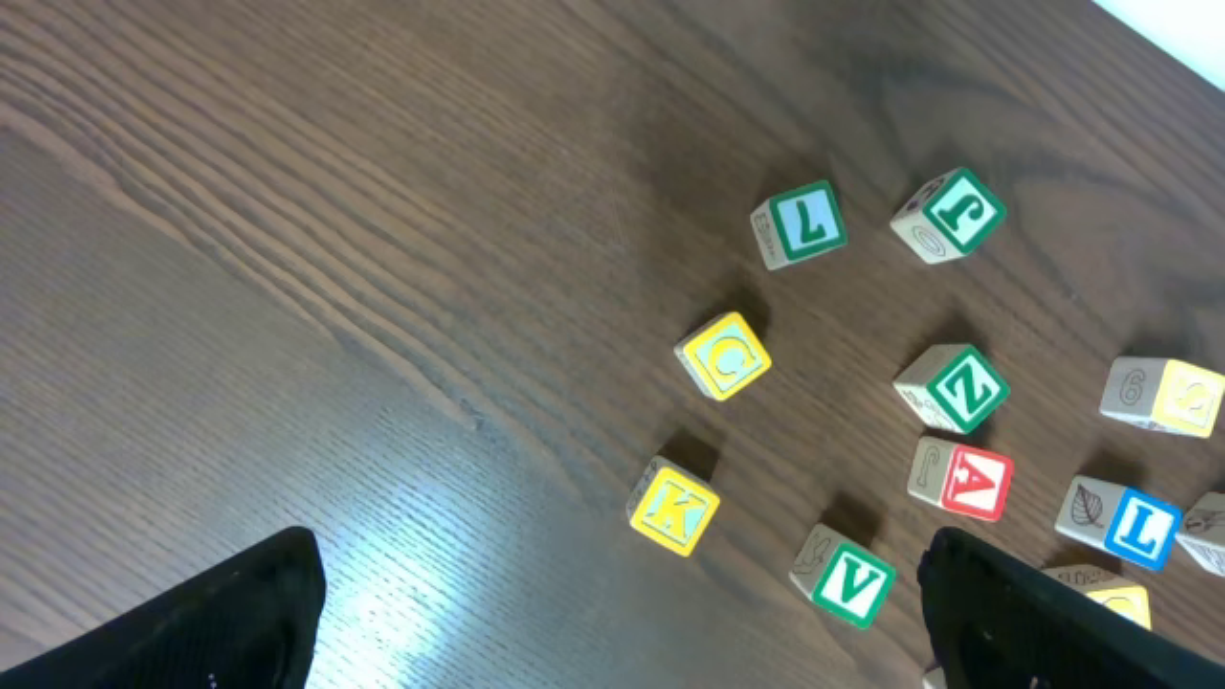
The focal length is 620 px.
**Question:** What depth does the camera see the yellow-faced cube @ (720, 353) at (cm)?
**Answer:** 27.3 cm

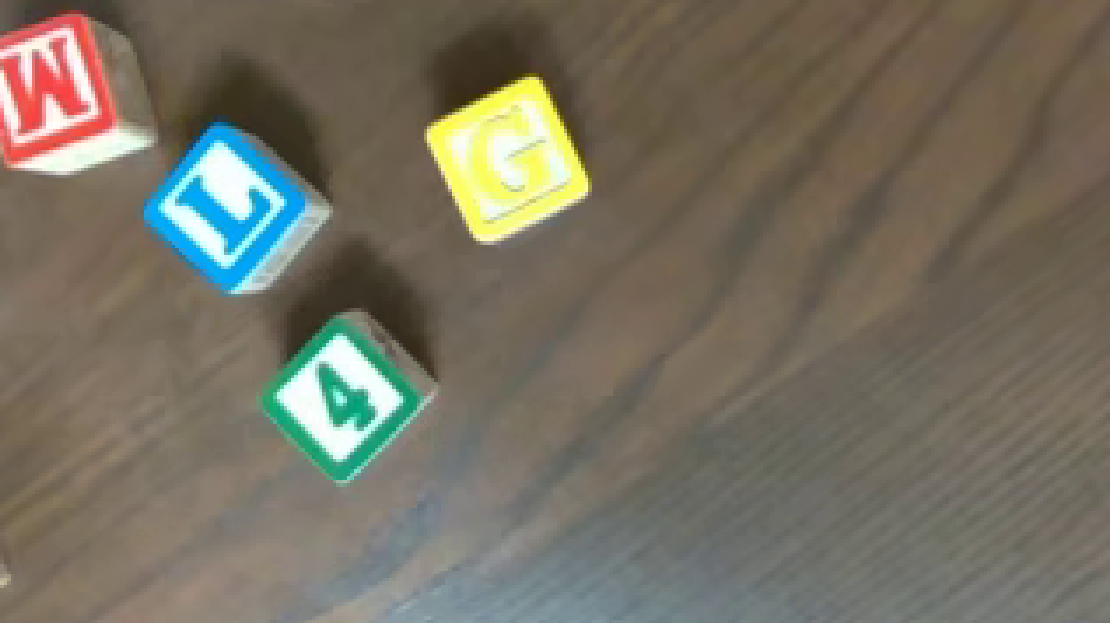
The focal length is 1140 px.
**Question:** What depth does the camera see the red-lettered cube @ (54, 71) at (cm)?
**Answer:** 26.9 cm

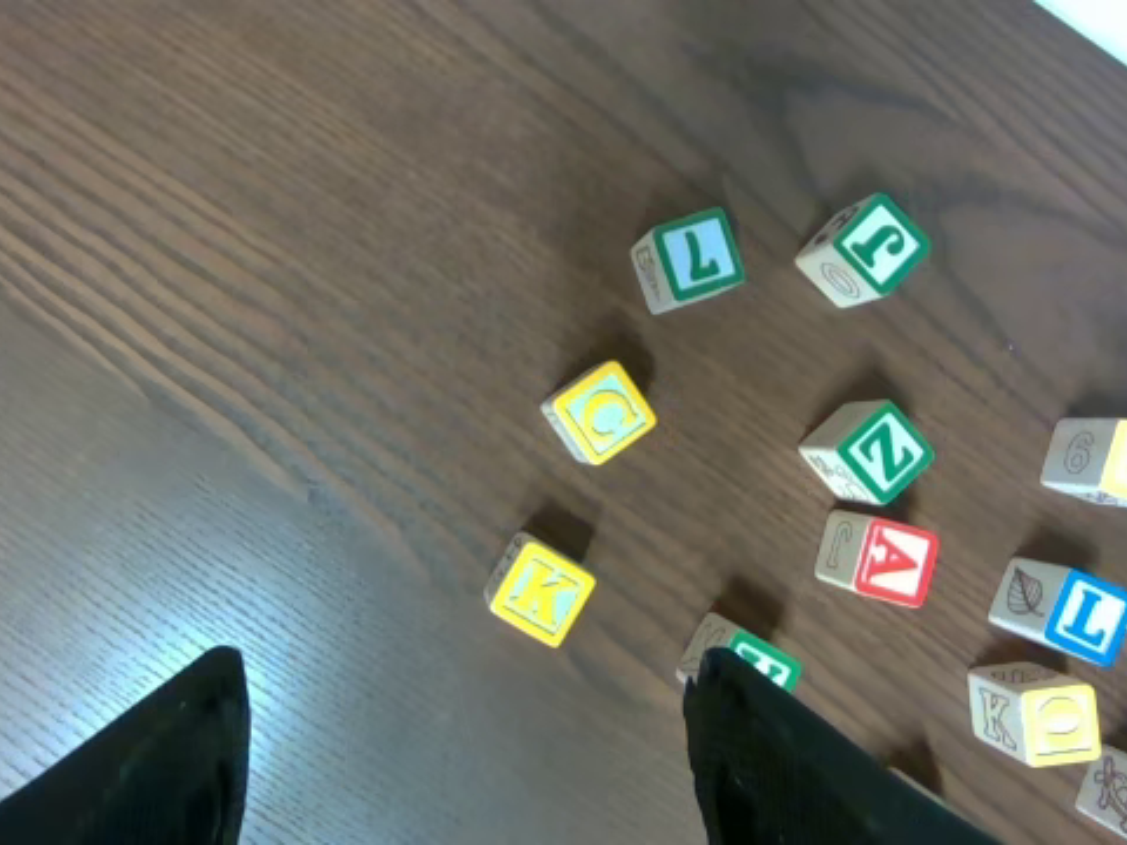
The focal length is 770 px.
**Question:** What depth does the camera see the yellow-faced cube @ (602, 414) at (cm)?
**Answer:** 28.3 cm

